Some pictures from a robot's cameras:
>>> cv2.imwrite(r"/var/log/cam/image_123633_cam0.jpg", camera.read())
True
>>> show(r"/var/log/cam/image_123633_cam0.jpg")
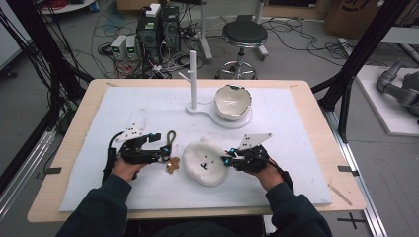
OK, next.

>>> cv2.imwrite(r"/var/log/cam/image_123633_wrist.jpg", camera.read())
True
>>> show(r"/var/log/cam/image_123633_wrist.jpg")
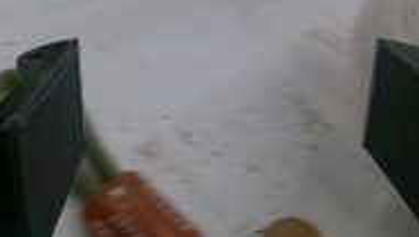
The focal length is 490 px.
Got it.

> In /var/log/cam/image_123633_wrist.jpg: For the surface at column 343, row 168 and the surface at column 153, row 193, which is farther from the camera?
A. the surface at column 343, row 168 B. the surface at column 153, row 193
A
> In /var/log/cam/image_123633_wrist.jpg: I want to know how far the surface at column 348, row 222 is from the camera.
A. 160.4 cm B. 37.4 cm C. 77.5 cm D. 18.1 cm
D
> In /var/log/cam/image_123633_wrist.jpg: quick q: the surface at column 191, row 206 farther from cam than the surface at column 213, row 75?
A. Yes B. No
B
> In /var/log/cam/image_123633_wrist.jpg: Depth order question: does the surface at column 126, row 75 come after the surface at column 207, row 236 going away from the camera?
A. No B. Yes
B
